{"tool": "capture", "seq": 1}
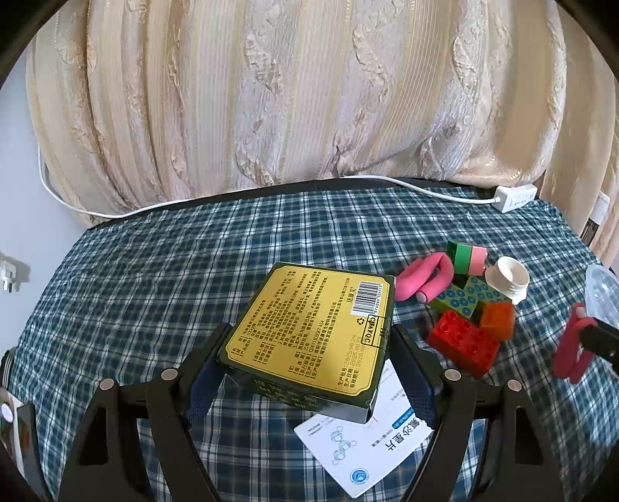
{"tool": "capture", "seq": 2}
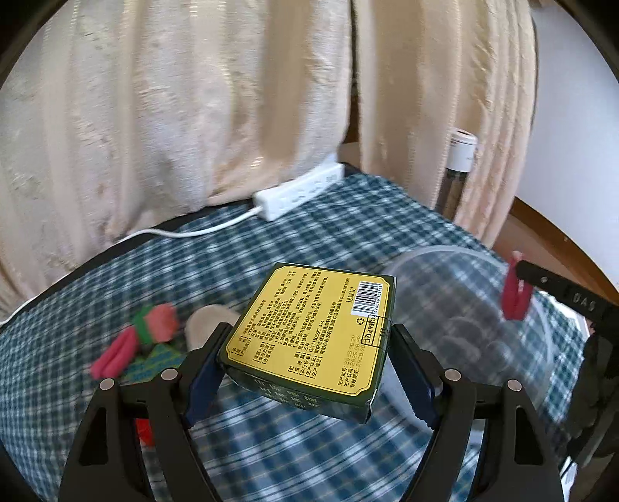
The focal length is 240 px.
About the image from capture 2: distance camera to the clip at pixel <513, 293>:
0.173 m
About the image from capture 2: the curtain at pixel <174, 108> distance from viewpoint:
0.221 m
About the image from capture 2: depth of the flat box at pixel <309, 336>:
0.089 m
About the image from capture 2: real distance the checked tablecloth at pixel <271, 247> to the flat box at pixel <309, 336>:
0.245 m
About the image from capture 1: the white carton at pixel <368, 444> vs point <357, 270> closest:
The white carton at pixel <368, 444>
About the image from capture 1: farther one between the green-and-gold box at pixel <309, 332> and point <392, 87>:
Point <392, 87>
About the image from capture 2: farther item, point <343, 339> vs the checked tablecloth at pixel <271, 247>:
The checked tablecloth at pixel <271, 247>
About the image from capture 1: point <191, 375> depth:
0.069 m
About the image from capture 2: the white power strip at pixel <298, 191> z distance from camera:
0.380 m
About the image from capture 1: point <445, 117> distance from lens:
0.269 m
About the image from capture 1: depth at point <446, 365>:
0.160 m
